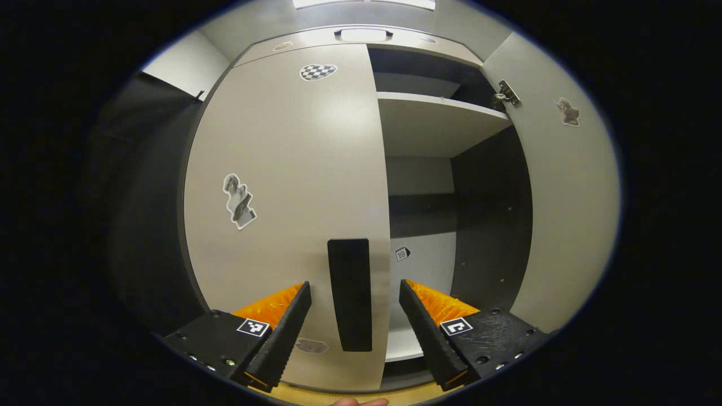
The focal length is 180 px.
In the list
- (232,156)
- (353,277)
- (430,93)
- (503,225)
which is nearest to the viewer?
(353,277)

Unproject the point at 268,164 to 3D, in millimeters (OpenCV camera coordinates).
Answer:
(-89, -46, 155)

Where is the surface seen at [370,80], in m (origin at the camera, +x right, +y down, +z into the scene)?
(0.013, -0.166, 0.163)

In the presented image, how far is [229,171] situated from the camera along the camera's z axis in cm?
15.3

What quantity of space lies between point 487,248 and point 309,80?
46.6cm

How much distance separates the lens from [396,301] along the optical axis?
1.489ft

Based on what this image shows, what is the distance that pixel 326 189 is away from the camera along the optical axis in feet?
0.509

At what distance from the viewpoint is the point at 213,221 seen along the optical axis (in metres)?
0.150

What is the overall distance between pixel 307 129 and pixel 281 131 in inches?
1.09

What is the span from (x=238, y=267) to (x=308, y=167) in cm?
14.0

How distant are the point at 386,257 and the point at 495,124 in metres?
0.300

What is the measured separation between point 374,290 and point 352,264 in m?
0.056

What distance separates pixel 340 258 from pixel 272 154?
127mm

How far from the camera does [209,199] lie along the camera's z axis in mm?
151

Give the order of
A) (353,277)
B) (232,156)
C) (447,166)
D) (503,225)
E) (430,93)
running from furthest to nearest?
(447,166) → (430,93) → (503,225) → (232,156) → (353,277)

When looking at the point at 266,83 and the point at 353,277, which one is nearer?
the point at 353,277

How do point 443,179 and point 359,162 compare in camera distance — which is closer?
point 359,162

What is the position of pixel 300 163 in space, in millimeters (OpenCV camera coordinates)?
(-55, -44, 156)

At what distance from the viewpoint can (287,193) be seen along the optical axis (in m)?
0.155

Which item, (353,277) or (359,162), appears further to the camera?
(359,162)

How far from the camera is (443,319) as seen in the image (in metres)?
0.075

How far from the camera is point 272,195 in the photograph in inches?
6.07

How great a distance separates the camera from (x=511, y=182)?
23.2 cm
